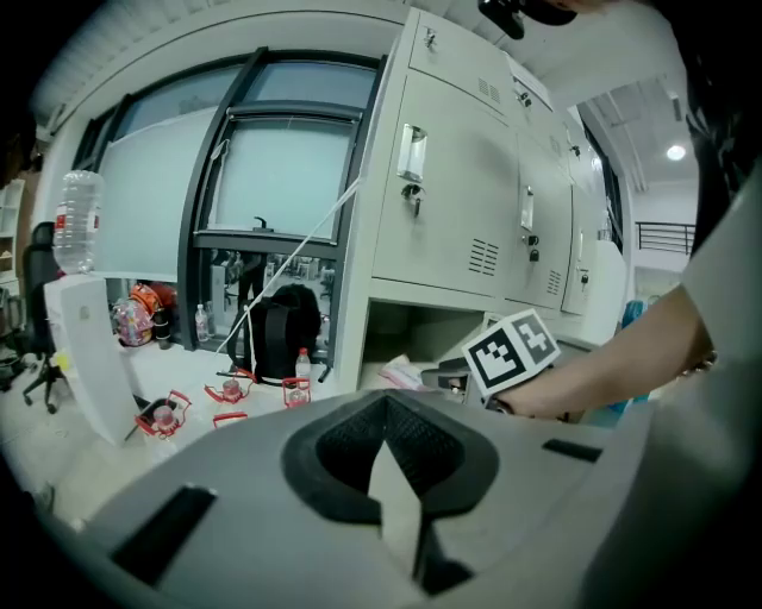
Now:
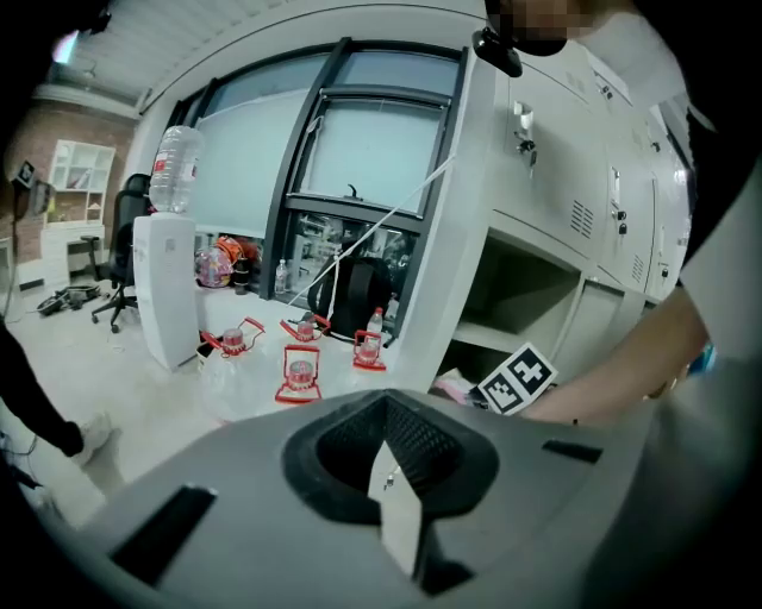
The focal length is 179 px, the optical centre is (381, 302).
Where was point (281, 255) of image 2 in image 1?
[198, 299]
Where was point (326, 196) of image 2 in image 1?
[235, 231]
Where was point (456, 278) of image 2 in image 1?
[342, 356]
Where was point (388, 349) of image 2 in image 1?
[323, 383]
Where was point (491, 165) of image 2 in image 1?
[365, 224]
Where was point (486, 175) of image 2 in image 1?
[360, 237]
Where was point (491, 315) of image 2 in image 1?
[411, 342]
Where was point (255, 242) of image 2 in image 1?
[170, 286]
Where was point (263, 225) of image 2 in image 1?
[175, 268]
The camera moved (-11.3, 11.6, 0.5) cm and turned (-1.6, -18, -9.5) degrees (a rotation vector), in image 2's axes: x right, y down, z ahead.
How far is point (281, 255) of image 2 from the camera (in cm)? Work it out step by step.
Same point in image 1: (198, 299)
Lens distortion: too large to triangulate
Estimated depth: about 111.6 cm
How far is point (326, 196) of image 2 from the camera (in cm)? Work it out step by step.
Same point in image 1: (235, 231)
Lens distortion: too large to triangulate
Estimated depth: about 94.6 cm
